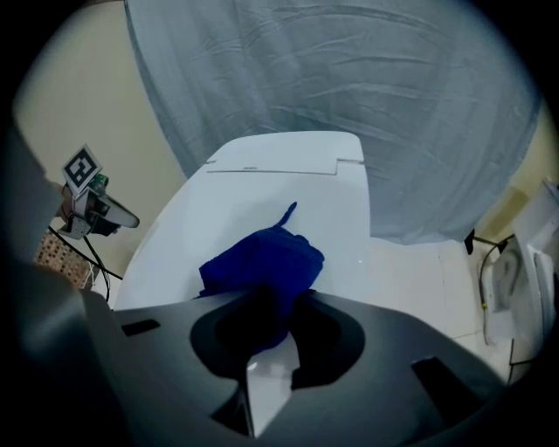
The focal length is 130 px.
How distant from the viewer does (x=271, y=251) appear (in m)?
0.11

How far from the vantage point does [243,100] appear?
366 millimetres

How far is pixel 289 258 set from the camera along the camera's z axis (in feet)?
0.35

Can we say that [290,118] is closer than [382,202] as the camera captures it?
Yes

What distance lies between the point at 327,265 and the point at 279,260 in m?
0.05

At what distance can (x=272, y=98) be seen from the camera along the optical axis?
338 mm

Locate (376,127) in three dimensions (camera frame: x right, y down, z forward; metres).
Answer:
(0.293, -0.282, 0.294)

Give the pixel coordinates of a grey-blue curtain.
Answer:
[349, 88]

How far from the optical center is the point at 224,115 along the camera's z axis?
43.0 cm

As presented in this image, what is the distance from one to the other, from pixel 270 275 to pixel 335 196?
13.0 cm

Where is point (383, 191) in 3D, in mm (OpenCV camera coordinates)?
(414, -114, 439)

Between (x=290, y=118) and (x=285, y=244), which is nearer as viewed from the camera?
(x=285, y=244)

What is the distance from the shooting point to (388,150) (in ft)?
1.08

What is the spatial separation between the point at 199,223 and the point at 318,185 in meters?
0.19

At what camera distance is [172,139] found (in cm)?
62.6

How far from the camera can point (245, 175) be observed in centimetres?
24.0

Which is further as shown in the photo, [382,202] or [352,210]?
[382,202]

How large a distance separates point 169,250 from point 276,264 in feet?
0.61
